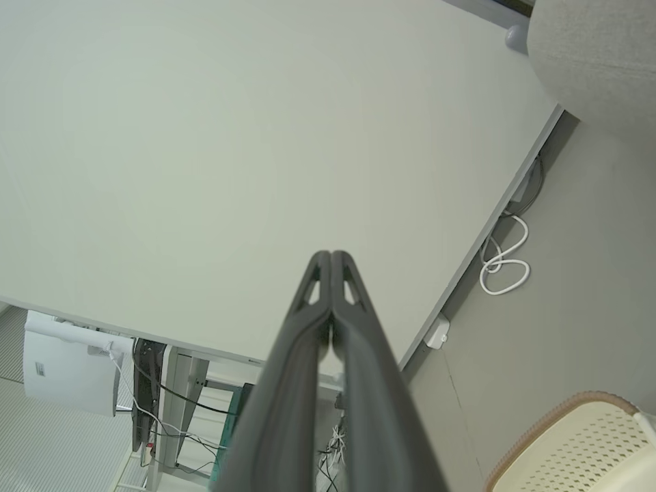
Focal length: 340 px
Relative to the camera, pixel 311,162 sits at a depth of 28 inches.
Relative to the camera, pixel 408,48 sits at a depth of 23 inches.
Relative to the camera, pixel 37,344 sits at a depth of 46 inches.
